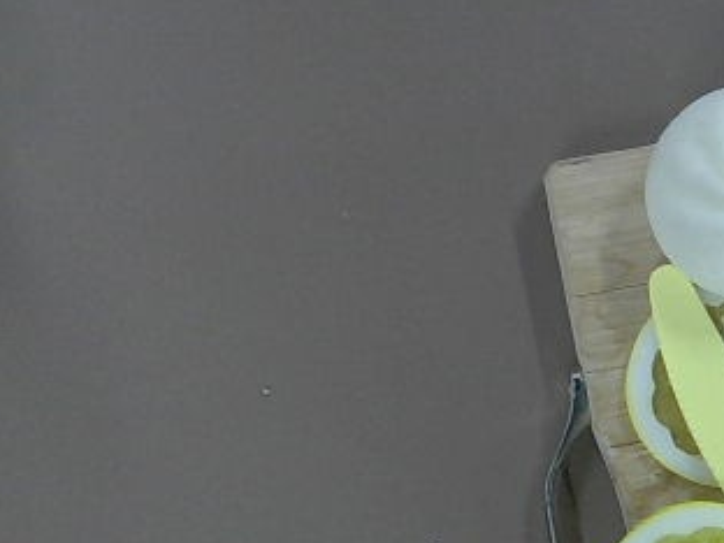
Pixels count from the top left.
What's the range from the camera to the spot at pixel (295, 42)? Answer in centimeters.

33.7 centimeters

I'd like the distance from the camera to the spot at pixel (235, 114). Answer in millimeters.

336 millimeters

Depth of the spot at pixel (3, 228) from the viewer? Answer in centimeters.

34.0 centimeters

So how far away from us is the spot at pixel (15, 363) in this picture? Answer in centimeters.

33.5 centimeters

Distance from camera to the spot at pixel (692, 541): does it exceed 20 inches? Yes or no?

no

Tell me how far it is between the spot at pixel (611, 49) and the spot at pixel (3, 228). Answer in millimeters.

193 millimeters

